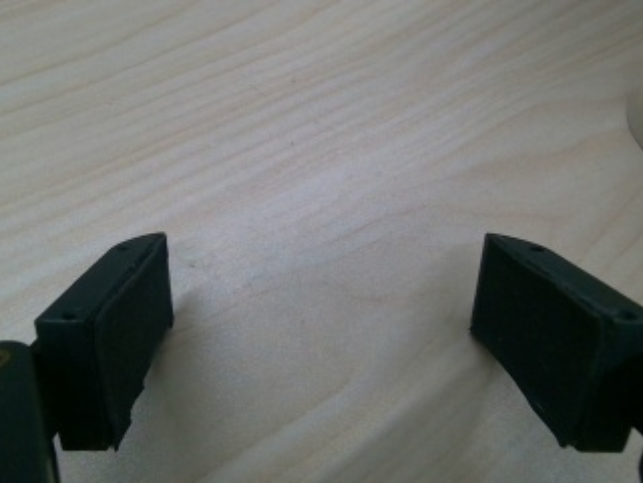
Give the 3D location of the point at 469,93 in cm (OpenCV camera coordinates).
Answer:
(5.0, -5.1, 15.4)

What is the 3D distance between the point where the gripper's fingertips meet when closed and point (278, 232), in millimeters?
18

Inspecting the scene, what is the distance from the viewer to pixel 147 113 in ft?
0.440

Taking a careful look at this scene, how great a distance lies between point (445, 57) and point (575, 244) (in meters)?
0.079

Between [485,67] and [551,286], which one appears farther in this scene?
[485,67]

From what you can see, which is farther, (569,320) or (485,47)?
(485,47)

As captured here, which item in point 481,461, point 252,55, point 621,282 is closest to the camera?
point 481,461

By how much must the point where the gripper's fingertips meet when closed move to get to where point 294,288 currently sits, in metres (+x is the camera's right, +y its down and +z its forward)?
(-0.008, 0.005, 0.001)

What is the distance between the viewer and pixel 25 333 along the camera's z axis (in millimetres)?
97

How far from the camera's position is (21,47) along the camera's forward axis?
143mm

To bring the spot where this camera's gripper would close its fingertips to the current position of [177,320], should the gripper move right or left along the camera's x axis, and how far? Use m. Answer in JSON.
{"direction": "left", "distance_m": 0.037}

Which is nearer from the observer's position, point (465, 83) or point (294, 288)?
point (294, 288)

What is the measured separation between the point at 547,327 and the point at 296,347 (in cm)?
5.5

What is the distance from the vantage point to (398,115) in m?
0.146

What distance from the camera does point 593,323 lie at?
68mm

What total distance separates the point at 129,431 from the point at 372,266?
0.071 metres

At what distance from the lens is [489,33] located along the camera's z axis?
0.167 m

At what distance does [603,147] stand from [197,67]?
0.450ft

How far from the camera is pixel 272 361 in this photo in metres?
0.105

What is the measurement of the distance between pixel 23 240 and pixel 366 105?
0.362 feet

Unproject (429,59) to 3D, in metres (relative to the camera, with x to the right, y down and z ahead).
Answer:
(0.038, -0.065, 0.160)

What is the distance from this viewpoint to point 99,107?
0.133 m

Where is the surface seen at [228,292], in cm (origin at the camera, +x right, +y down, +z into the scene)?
(-2.4, 1.3, 11.2)

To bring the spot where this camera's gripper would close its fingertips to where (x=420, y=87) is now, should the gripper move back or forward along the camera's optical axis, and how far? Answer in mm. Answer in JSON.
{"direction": "forward", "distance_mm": 39}

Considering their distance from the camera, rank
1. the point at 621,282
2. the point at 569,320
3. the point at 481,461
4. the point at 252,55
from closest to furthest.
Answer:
the point at 569,320 → the point at 481,461 → the point at 621,282 → the point at 252,55

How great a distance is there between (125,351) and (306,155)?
0.277 ft

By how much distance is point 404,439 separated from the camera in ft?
0.332
